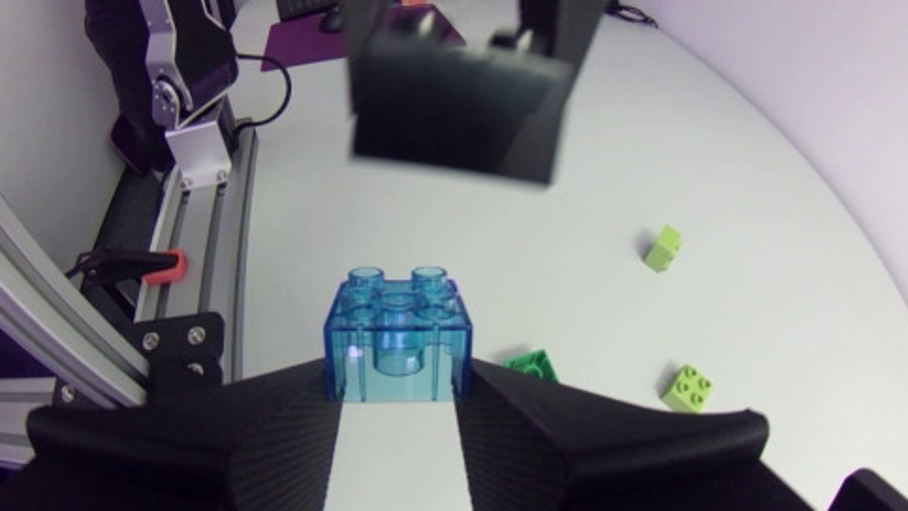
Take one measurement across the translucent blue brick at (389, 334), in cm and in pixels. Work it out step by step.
Actual span ≈ 3.2 cm
Edge pixels: (324, 334), (470, 334)
Span in the image = 470 - 324 = 146 px
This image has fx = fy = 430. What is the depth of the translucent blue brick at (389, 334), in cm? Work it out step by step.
Depth = focal length · actual span / span in the image = 430 · 3.2 / 146 = 9.4 cm
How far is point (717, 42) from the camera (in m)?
0.636
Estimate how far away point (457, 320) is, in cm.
9.3
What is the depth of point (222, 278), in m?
0.319
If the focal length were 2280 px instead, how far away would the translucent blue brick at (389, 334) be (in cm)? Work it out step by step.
Depth = focal length · actual span / span in the image = 2280 · 3.2 / 146 = 50.0 cm
